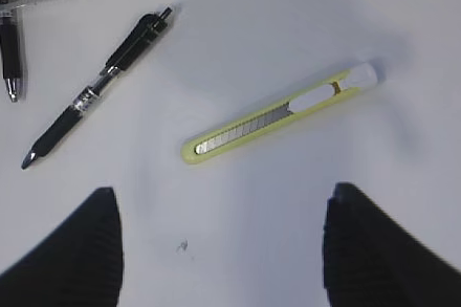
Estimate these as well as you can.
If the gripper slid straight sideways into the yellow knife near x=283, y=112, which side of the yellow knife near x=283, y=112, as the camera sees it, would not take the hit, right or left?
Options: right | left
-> right
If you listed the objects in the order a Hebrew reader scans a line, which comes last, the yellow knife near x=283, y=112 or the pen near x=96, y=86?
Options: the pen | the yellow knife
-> the pen
